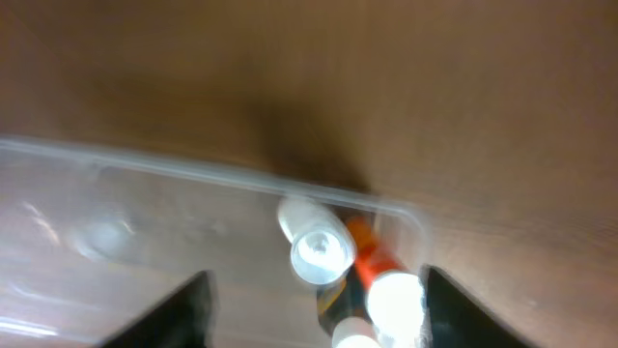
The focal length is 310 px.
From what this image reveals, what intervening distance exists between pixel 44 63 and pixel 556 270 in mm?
526

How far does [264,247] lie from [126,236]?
0.14 metres

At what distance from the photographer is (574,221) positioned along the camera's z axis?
0.975 feet

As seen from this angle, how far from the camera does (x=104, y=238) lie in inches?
12.03

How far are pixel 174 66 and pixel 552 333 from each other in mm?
450

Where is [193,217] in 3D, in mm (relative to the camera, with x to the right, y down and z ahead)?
(-108, 42, 301)

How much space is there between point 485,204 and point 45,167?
42.3 centimetres

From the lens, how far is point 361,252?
223 millimetres

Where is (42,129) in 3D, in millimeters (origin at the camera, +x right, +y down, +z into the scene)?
(-250, -42, 295)

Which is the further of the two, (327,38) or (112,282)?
(112,282)

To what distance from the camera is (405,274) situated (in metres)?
0.16

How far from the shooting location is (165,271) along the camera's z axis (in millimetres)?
308

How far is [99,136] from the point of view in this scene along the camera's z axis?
0.29 meters

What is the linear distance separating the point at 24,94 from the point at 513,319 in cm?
52.0

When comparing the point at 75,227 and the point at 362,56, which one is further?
the point at 75,227

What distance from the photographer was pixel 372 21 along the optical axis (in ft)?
0.92

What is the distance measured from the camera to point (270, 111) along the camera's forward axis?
290mm

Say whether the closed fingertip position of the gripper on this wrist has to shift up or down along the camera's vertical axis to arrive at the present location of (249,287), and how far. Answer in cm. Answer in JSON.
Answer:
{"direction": "down", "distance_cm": 7.8}

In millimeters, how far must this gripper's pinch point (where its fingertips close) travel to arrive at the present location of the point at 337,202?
205

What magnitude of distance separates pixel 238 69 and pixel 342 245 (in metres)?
0.19

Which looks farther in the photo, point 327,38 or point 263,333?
point 263,333

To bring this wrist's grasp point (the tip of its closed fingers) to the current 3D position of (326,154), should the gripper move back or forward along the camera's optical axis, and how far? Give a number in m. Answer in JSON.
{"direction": "forward", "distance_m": 0.198}

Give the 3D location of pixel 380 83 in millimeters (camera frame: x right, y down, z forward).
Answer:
(68, -81, 286)

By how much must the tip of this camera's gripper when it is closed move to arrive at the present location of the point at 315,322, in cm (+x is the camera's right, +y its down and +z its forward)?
(0.9, 11.5, 21.7)

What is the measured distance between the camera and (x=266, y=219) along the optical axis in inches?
11.84
